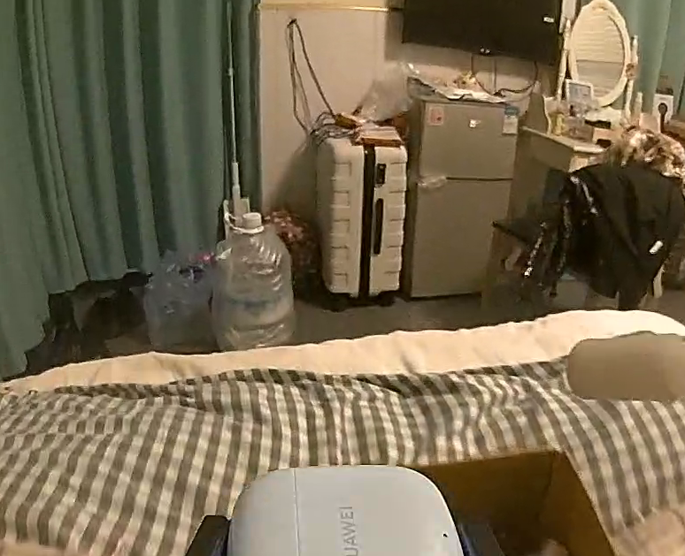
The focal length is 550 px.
Judging by eye, the small grey fridge located at 458,195 is 2.00 m from the camera.
Checking the open brown cardboard box located at 586,513 against the white suitcase located at 361,223, the one with less depth is the open brown cardboard box.
Looking through the camera, the wall television located at 481,6 is about 2.04 m away.
The Euclidean distance from the small grey fridge located at 458,195 to the white suitcase located at 361,223 measures 0.39 m.
Going straight from the spot at pixel 27,308 to the wall television located at 481,6 covers 2.11 m.
In the comparison between the spot at pixel 27,308 and the spot at pixel 249,124, the closer to the camera is the spot at pixel 27,308.
The distance from the spot at pixel 121,256 to the open brown cardboard box located at 586,513 is 2.24 m.
